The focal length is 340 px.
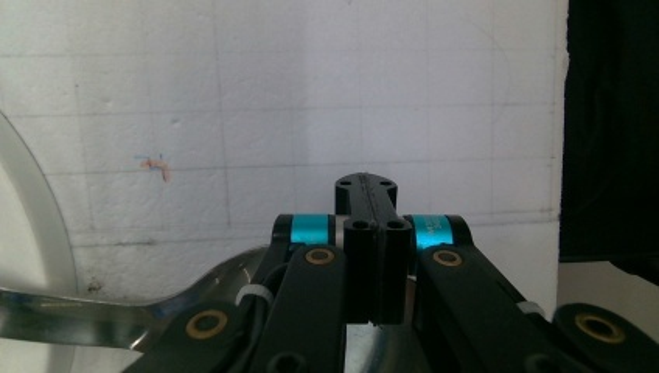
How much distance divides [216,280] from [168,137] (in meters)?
0.05

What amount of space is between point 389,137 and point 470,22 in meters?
0.05

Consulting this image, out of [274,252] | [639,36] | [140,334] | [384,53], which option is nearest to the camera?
[274,252]

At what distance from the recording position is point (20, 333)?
0.354ft

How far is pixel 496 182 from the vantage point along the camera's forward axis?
0.416ft

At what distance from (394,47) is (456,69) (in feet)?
0.08

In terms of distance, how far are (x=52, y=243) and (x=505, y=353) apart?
13.4 centimetres

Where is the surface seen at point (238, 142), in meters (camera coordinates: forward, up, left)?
(0.118, 0.016, 0.032)

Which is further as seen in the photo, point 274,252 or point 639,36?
point 639,36

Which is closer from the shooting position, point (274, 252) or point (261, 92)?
point (274, 252)

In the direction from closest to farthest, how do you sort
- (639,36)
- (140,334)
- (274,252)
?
(274,252) < (140,334) < (639,36)

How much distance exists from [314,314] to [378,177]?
0.05 m

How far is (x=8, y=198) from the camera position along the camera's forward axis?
10.5 centimetres

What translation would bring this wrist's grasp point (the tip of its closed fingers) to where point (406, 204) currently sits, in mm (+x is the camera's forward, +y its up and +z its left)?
(12, 1, -19)

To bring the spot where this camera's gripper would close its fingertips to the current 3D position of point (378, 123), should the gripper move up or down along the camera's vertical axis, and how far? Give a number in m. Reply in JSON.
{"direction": "up", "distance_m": 0.030}

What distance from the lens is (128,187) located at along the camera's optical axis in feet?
0.39

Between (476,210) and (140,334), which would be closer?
(140,334)

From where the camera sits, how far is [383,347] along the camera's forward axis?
109 millimetres

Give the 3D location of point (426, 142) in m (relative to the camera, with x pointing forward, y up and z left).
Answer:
(0.123, 0.016, -0.035)

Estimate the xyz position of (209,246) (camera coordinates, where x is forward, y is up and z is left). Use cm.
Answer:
(12.2, -2.2, 4.4)

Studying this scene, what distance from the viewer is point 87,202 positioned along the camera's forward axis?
0.384 feet

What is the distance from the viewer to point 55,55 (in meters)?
0.11

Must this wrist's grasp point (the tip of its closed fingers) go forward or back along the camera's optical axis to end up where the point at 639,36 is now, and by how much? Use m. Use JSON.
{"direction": "forward", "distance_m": 0.088}

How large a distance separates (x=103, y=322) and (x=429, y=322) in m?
0.11

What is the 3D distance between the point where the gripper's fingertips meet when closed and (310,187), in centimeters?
2.0

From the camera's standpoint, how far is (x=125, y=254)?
0.394 ft

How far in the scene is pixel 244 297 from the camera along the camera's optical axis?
0.06 meters
